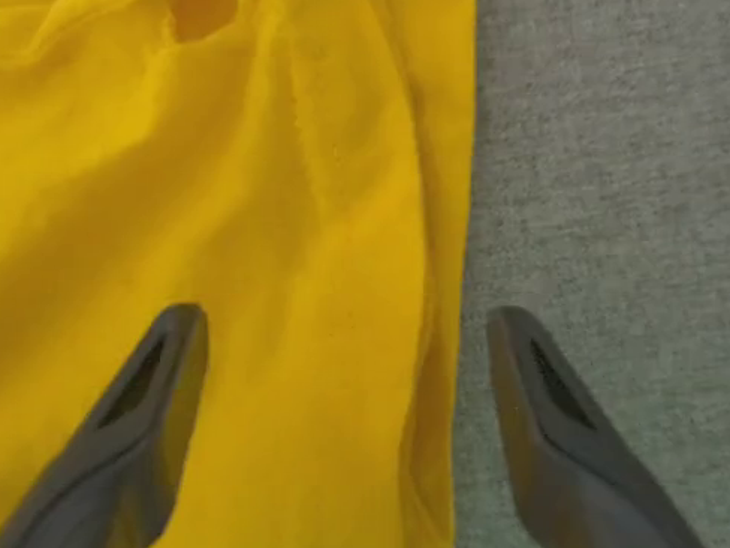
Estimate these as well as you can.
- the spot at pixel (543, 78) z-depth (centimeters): 12.1
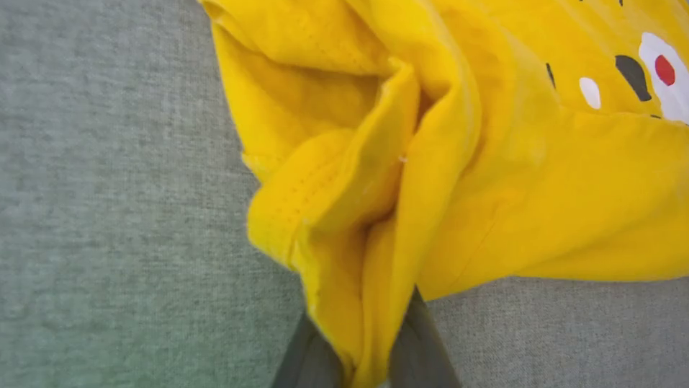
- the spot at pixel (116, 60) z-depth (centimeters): 9.6
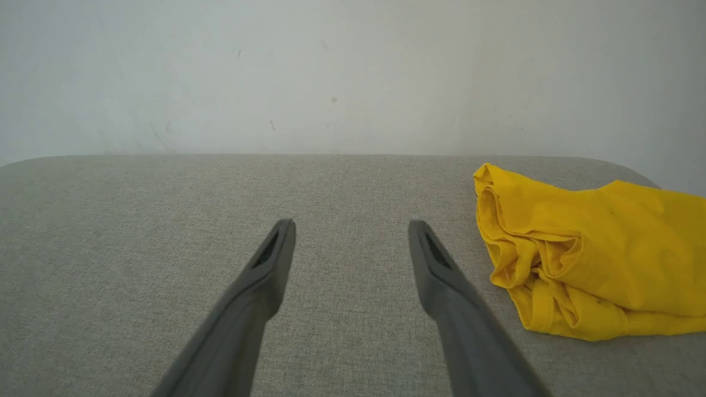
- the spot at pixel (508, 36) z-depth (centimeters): 41.2
